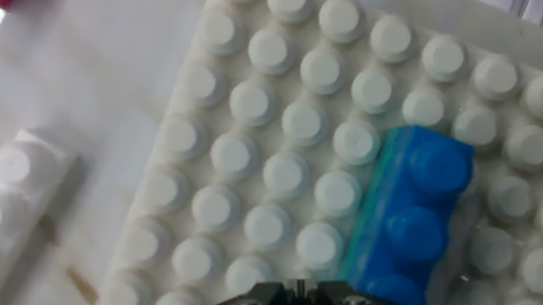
i need the depth for point x=468, y=90
a) 275 mm b) 145 mm
a
Check which of point x=240, y=106 and point x=34, y=284 is farther from the camera.
a) point x=34, y=284 b) point x=240, y=106
a
From this vantage point, how far off is point x=504, y=69?
a) 482 mm b) 267 mm
b
What is the distance between the camera and point x=463, y=93?
a) 154 mm b) 86 mm c) 276 mm d) 494 mm
c
How far does the camera sit from point x=259, y=191?
a) 282 mm b) 187 mm
a
